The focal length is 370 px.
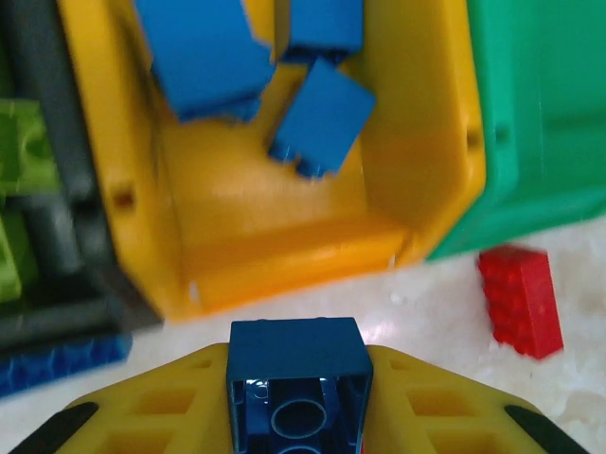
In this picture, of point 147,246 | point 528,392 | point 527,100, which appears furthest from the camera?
point 528,392

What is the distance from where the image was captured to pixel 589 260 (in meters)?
0.253

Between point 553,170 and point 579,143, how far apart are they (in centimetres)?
2.2

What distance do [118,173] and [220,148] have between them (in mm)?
83

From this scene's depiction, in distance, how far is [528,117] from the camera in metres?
0.222

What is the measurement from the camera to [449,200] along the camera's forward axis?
13.7 cm

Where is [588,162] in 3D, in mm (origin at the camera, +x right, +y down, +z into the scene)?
(162, -38, 204)

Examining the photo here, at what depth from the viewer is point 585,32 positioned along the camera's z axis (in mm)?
192

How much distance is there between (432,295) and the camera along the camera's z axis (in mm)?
225

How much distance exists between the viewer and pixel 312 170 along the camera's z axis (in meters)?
0.166

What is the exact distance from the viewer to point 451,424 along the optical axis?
0.193ft

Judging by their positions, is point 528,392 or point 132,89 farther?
point 528,392

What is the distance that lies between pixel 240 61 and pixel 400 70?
2.69 inches

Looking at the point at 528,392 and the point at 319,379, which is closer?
the point at 319,379

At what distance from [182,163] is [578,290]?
0.271 metres

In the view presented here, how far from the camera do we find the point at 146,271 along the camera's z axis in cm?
11.1

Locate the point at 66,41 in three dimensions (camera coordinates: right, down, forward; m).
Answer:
(-0.059, -0.049, 0.095)
